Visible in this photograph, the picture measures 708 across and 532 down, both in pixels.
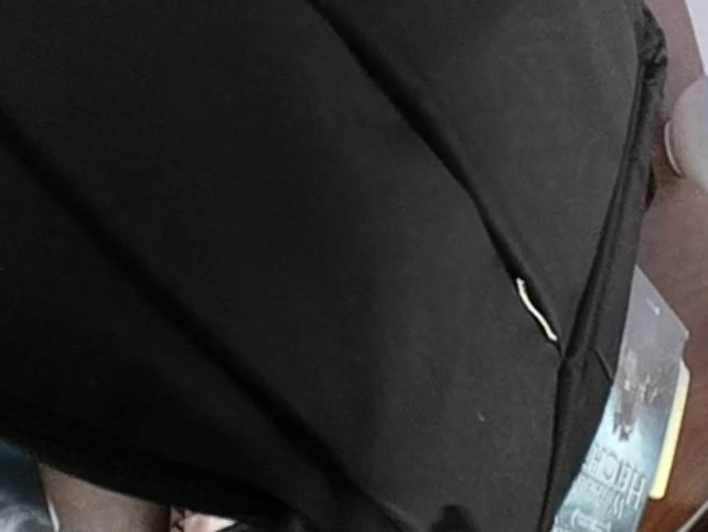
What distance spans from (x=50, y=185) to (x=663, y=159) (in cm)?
50.7

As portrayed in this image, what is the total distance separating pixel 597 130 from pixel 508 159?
7.1 centimetres

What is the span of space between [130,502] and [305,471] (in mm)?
95

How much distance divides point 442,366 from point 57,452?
0.113 m

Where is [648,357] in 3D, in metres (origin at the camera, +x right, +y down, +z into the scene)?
(0.218, 0.070, 0.373)

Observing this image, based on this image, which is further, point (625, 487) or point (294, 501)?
point (625, 487)

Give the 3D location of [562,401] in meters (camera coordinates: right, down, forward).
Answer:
(0.083, 0.055, 0.211)

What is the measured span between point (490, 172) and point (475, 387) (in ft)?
0.248

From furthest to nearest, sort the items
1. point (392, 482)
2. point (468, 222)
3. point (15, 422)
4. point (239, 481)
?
point (468, 222) > point (392, 482) > point (239, 481) > point (15, 422)

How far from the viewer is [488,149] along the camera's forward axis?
19.5 cm

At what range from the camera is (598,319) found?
0.225m

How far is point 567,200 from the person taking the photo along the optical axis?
0.721 ft

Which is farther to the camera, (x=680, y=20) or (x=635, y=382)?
(x=680, y=20)

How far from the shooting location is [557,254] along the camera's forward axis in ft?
0.698

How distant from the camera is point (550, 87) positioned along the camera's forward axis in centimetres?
22.3

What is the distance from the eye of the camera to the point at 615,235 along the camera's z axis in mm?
237

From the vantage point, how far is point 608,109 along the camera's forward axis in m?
0.246

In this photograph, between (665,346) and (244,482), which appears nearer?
(244,482)

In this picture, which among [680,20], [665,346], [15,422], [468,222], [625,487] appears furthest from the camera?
[680,20]

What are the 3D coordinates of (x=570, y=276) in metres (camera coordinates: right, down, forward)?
(0.088, 0.005, 0.217)

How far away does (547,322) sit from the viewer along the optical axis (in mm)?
209

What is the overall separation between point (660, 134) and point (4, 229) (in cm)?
52.7

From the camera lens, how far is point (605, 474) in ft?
1.085
